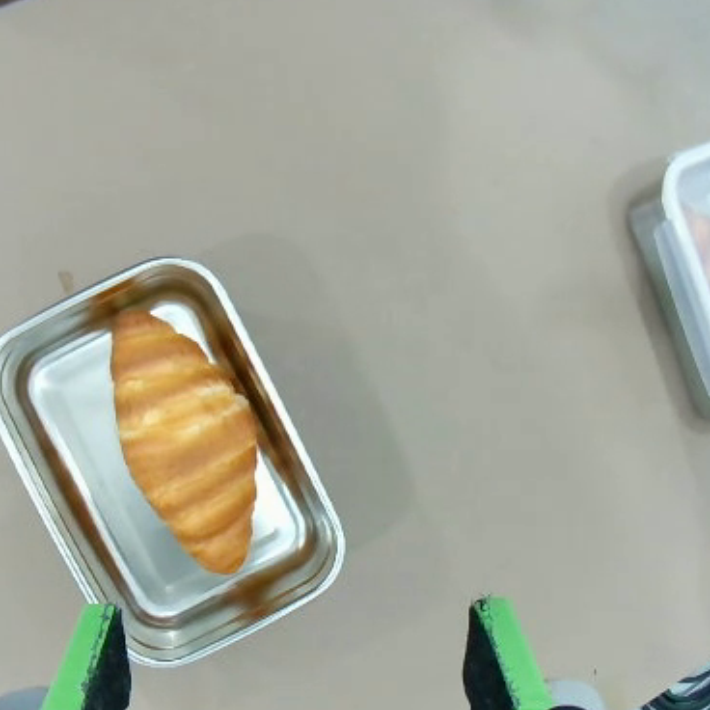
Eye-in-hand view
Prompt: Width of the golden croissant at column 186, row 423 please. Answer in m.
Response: 0.067 m

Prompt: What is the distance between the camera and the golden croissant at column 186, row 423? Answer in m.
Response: 0.338 m

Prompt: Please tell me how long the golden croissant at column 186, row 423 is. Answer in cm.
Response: 12.4 cm

